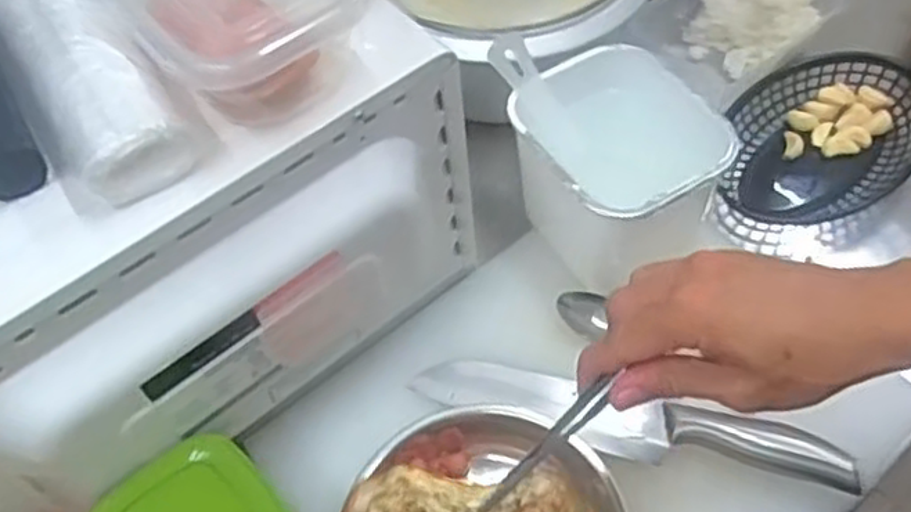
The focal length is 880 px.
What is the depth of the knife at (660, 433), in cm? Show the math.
Opposite edges: (412, 379), (861, 473)
True span across the line of sight ≈ 28.9 cm
Span in the image = sqrt((861 - 412)^2 + (473 - 379)^2) = 459 px
Distance = focal length * true span / span in the image = 880 * 28.9 / 459 = 55.4 cm
